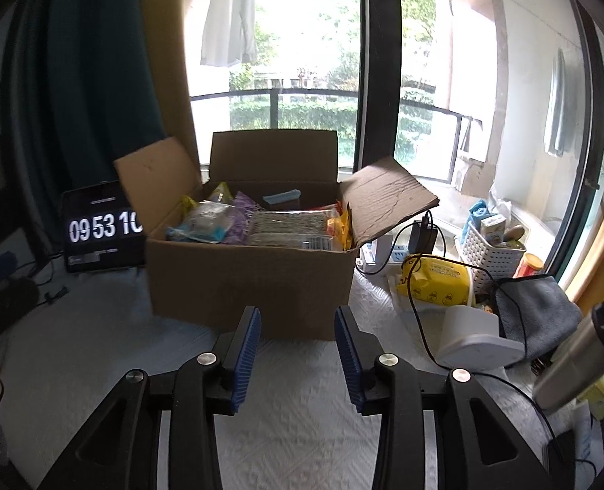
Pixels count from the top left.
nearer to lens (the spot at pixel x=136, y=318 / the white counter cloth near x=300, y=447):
The white counter cloth near x=300, y=447.
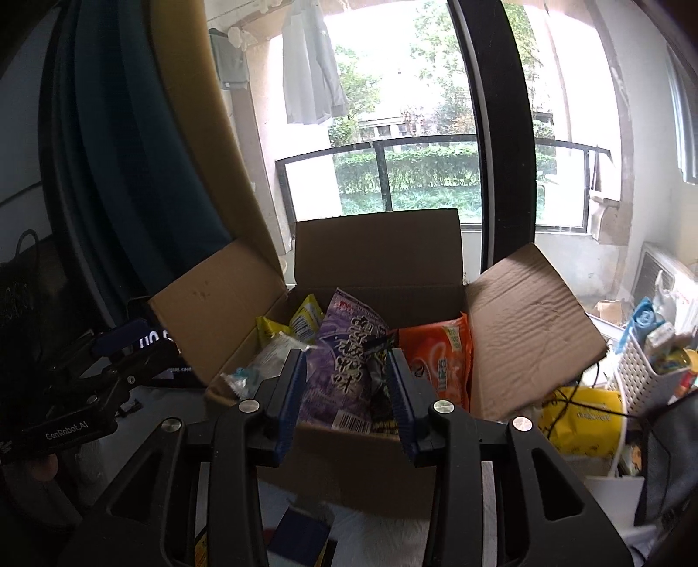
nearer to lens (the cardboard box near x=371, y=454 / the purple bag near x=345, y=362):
The cardboard box.
